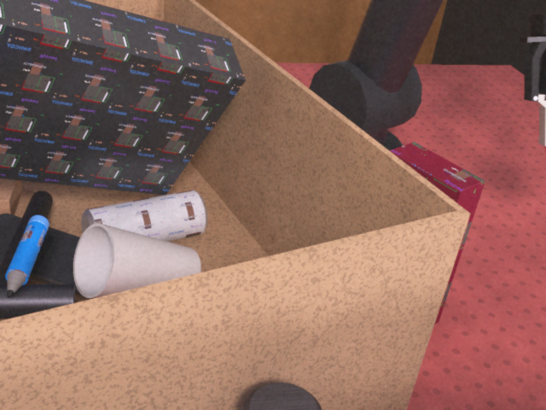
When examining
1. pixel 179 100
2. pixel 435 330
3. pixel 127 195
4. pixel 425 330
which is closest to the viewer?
pixel 425 330

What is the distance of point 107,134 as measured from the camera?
2.250 feet

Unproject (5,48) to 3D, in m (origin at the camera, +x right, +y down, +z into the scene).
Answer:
(-0.219, -0.128, 0.565)

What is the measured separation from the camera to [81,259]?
26.49 inches

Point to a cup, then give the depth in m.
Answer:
[128, 261], 0.635 m

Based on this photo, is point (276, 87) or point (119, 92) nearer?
point (119, 92)

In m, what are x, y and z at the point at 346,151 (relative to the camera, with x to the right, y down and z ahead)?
(0.067, -0.048, 0.626)

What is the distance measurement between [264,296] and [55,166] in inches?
13.69

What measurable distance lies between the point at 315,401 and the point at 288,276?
8.5 cm

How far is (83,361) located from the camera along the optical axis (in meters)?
0.399

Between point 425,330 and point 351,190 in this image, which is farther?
point 351,190

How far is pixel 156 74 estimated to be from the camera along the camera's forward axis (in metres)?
0.640

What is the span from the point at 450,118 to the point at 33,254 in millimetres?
842

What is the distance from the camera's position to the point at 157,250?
668mm

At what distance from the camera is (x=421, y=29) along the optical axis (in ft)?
2.842

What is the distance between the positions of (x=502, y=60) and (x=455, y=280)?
3.165 ft

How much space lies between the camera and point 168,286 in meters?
0.403

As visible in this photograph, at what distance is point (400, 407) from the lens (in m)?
0.620
